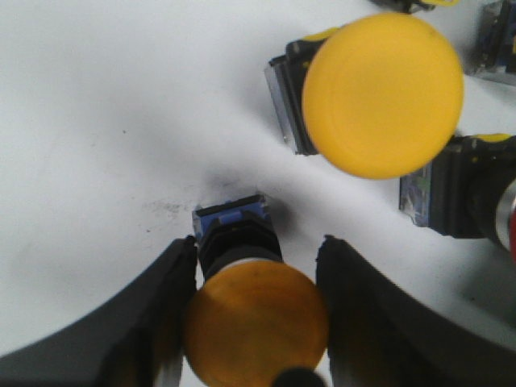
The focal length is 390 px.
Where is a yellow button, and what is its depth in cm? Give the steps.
Position in the image: (384, 86)
Edges: (302, 95), (462, 95)
Apparent span = 462 - 302 = 160 px
Physical span ~ 3.7 cm
Depth = focal length * physical span / apparent span = 390 * 3.7 / 160 = 9.0 cm
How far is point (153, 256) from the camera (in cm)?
17.1
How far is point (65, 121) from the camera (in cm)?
15.5
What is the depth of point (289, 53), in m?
0.126
